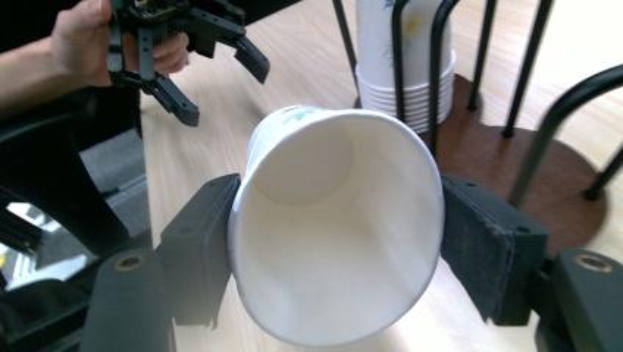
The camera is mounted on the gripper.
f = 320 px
What's the camera depth reading for the point at 331,69? [cm] Format: JSON
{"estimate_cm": 36.1}
Estimate depth: the point at 589,310. [cm] Format: JSON
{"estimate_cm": 5.2}
More than 30 centimeters between the camera and the point at 246,335? Format: JSON
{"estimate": false}
Compute the depth difference, the point at 50,203 minus the point at 563,216. [cm] Format: JSON
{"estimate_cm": 24.2}
Tell me if the point at 619,97 is nearer to the camera than 10 centimeters. Format: JSON
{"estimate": false}
What's the distance from my viewpoint to the point at 72,40? [cm] Format: JSON
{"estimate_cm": 26.0}
